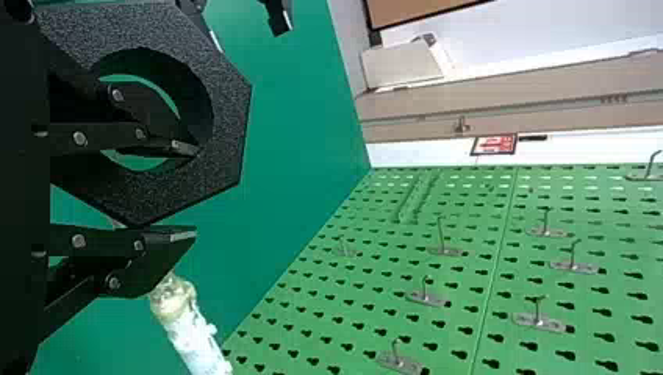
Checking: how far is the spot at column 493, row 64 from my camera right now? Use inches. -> Roughly 95.5 inches.
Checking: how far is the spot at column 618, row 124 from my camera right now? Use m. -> Roughly 1.272 metres.
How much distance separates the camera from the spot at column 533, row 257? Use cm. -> Roughly 70.5 centimetres.
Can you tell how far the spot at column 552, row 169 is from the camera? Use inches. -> Roughly 37.7 inches.
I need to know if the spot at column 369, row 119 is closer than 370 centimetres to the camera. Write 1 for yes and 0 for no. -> 1
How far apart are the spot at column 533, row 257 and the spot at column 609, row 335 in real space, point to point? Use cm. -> Roughly 19.7 centimetres.
